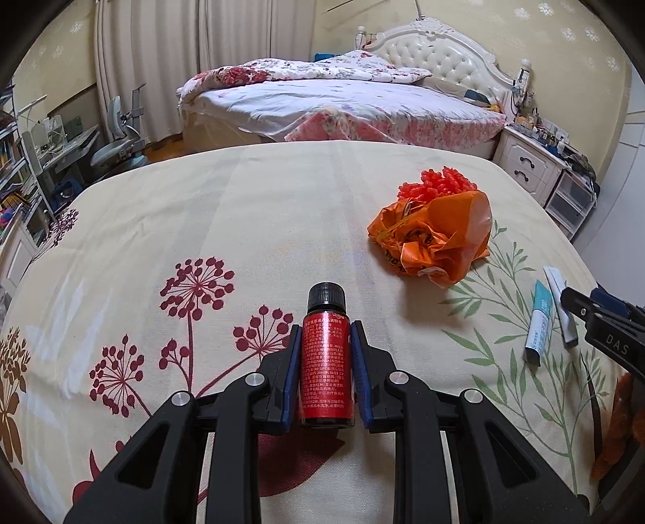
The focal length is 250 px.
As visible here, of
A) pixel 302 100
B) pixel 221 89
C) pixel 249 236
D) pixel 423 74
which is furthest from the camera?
pixel 423 74

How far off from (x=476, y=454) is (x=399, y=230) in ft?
0.45

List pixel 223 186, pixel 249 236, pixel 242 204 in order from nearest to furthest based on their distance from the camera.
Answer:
1. pixel 249 236
2. pixel 242 204
3. pixel 223 186

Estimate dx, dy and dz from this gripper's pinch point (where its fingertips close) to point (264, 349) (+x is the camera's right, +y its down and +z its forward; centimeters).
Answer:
(-3.4, 0.8, -0.1)

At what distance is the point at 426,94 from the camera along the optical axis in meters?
1.09

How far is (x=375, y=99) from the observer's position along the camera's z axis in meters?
0.66

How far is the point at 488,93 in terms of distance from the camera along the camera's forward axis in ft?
4.26

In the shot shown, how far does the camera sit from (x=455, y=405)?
6.5 cm

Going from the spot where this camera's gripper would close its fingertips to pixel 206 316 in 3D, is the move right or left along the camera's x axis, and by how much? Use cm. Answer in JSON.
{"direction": "left", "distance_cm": 7.4}

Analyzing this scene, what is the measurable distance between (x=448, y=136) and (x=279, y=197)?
37.95 inches

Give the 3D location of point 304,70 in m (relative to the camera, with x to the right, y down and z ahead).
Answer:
(-0.114, -1.080, 1.003)

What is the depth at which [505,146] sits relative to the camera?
1246 mm

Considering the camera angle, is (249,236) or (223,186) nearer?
(249,236)

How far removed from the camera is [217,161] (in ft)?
0.91

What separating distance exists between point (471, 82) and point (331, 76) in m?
1.33

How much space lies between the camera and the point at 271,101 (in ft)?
1.98

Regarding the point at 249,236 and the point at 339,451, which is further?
the point at 249,236

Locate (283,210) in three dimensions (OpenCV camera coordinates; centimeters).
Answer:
(-3.7, -5.3, 21.1)

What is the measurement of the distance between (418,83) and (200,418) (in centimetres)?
223.1

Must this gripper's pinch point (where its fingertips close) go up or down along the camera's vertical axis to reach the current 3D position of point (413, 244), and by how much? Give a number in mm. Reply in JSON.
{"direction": "up", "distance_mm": 51}

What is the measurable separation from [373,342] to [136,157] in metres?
2.38

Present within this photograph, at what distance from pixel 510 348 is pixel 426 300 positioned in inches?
2.88

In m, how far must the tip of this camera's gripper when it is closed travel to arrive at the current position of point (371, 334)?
0.03

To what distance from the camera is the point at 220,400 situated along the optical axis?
0.209ft

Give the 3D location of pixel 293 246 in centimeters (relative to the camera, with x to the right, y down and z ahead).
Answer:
(-2.4, -1.9, 18.2)

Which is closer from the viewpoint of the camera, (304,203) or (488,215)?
(488,215)

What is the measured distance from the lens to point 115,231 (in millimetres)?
189
